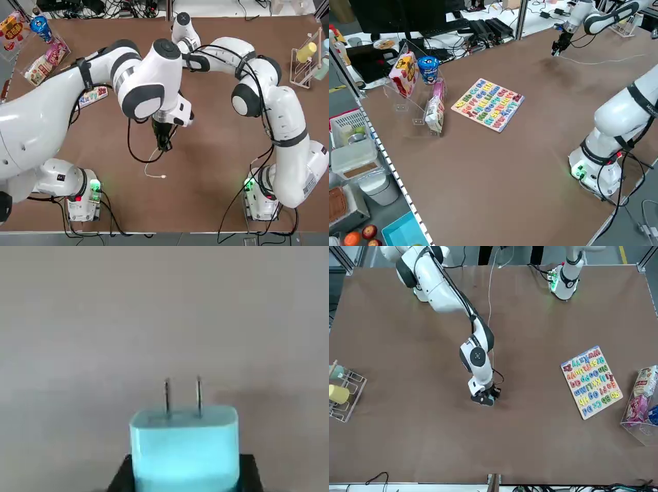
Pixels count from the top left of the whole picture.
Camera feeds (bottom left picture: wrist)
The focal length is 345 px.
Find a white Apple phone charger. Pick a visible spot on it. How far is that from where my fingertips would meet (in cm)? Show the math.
Where the fingertips would meet: pixel (192, 467), depth ≈ 15.6 cm
White Apple phone charger: pixel (184, 466), depth ≈ 12.7 cm
Forward = object depth − fingertip depth = 12.7 − 15.6 = -2.9 cm
Right of the fingertips ≈ -0.1 cm
Down from the fingertips ≈ -1.1 cm
Straight-line distance = √(forward² + right² + down²) = √((-2.9)² + (-0.1)² + (-1.1)²) = 3.1 cm
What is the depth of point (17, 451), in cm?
21.4
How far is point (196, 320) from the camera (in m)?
0.198
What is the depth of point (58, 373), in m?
0.211
